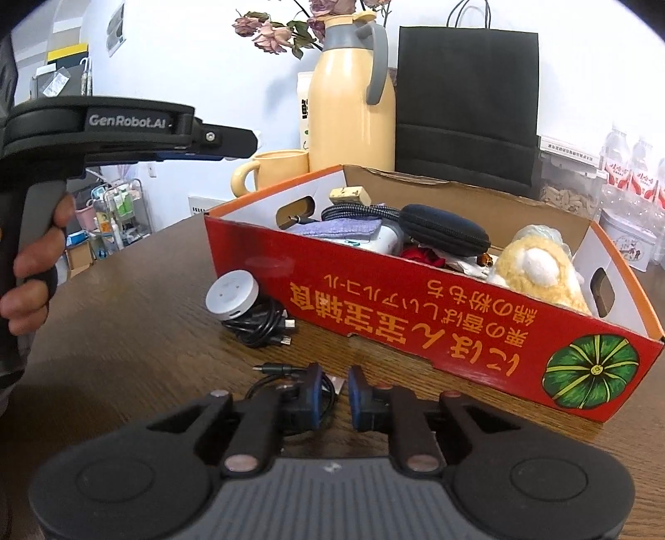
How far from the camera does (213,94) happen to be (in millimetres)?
836

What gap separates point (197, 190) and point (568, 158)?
1.250m

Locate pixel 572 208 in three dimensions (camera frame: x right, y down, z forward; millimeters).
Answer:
(370, -141, 357)

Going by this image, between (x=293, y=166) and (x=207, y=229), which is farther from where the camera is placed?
(x=293, y=166)

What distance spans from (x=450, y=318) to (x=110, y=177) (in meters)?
2.503

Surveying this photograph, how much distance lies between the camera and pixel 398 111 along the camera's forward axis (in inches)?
18.68

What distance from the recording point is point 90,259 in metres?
1.624

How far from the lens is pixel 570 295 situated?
0.469 ft

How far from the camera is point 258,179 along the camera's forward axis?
472mm

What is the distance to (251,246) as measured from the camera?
0.211 m

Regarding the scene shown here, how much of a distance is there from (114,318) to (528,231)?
16.15 inches

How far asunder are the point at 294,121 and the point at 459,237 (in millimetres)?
709

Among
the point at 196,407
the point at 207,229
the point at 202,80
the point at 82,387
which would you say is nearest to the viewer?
the point at 196,407

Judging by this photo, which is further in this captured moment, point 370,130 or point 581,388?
point 370,130

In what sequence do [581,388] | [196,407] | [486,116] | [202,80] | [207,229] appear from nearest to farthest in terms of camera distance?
[196,407] < [581,388] < [207,229] < [486,116] < [202,80]

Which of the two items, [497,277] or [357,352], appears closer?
[497,277]

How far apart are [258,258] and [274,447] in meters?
0.167

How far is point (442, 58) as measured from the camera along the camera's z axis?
379 millimetres

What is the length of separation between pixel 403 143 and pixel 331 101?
0.567ft

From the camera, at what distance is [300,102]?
49.1 centimetres

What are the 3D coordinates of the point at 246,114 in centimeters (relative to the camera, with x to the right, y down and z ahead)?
(-27.0, -57.4, 80.8)

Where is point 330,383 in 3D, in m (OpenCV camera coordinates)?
(-0.002, 0.045, 0.163)

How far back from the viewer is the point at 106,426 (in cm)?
14.4
